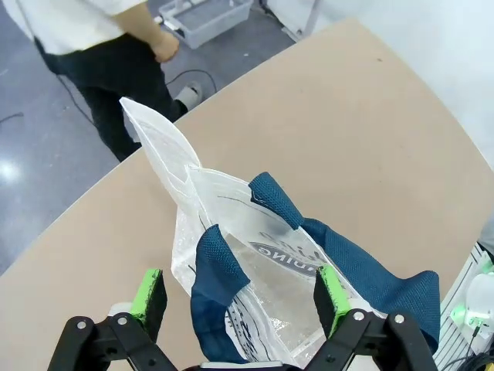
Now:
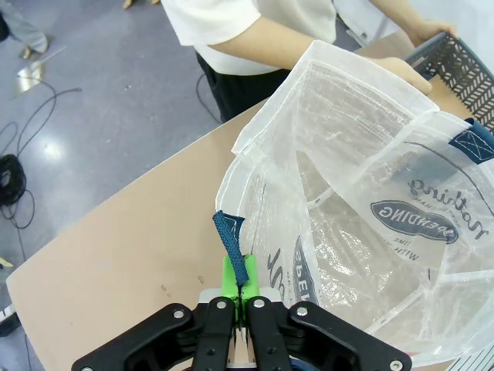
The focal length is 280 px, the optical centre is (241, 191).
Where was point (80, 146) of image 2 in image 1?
[26, 172]
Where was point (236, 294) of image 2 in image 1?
on the gripper
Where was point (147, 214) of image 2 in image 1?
[59, 262]
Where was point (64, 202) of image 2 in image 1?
[17, 229]
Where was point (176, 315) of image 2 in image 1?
on the gripper
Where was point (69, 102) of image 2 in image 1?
[13, 128]
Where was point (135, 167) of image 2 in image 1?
[78, 189]
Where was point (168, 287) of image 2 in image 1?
hidden
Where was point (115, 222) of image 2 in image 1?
[35, 270]
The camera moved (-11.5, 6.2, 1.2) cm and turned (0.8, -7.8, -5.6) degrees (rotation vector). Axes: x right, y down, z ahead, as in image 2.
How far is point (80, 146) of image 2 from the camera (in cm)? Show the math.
In image 1: (26, 172)
Lens distortion: too large to triangulate
Estimated depth ≈ 152.1 cm
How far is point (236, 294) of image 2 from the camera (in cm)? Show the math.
In image 1: it moves with the camera, so can't triangulate
Estimated depth ≈ 11.3 cm
